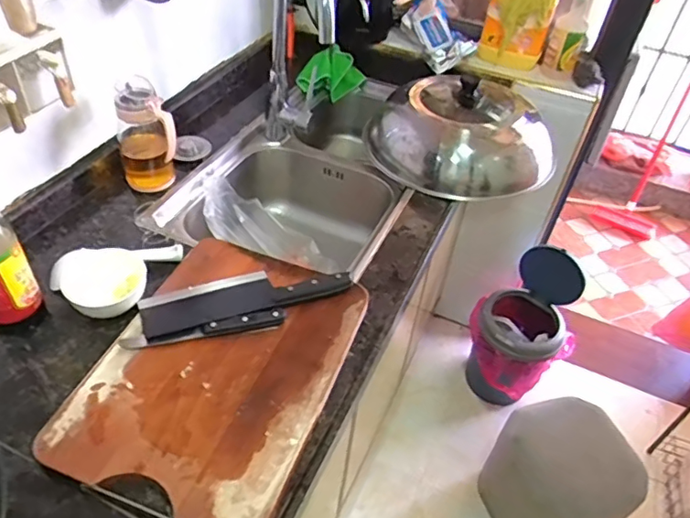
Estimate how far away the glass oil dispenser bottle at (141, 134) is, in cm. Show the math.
Edges: (142, 76), (150, 193)
Physical size ≈ 20.2 cm
Size in pixels = √((150 − 142)² + (193 − 76)²) = 117 px
Focal length ≈ 550 px
Distance = focal length × physical size ÷ size in pixels = 550 × 20.2 ÷ 117 = 95.0 cm
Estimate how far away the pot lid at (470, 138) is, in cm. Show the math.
Edges: (363, 137), (550, 137)
Physical size ≈ 40.3 cm
Size in pixels = 550 − 363 = 187 px
Distance = focal length × physical size ÷ size in pixels = 550 × 40.3 ÷ 187 = 118.5 cm
